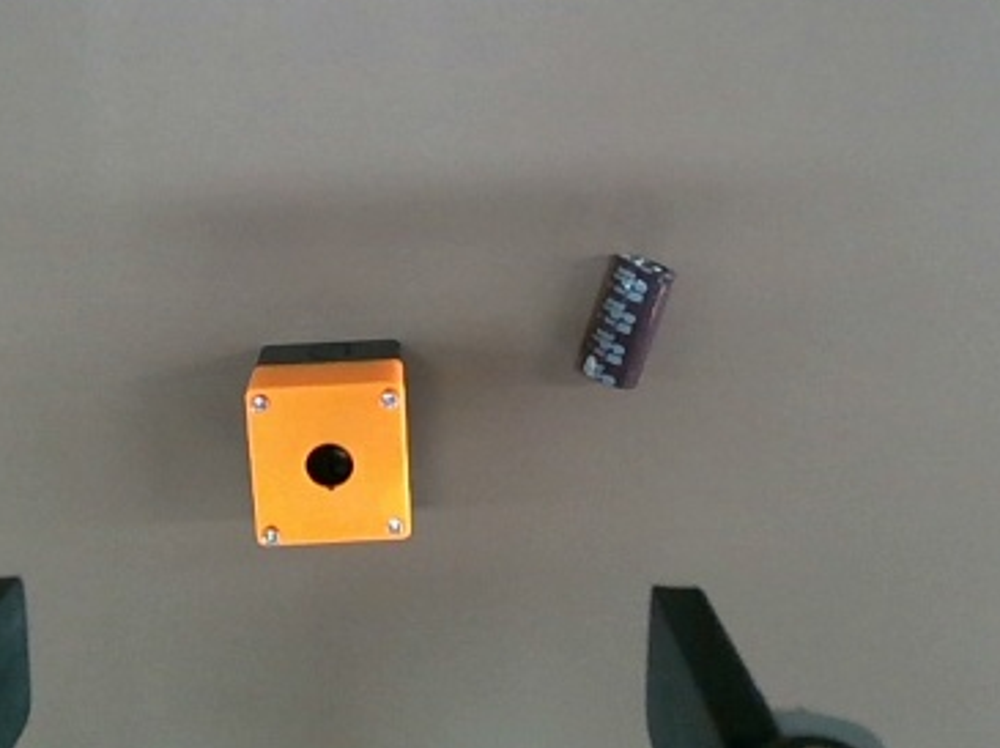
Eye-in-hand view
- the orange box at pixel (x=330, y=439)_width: 7.1 centimeters
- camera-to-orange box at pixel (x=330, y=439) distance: 48.5 centimeters
